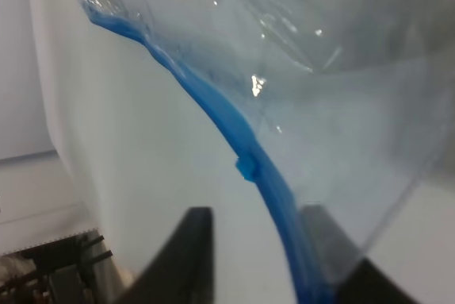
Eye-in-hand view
Operator: How far is the strip seen at (220, 128) from where the picture was taken, in meters? Format: JSON
Robot: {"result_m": 0.226}
Operator: So if I just push forward from here, do I pass within 0.01 m of the strip seen at (220, 128)? Format: JSON
Robot: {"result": false}
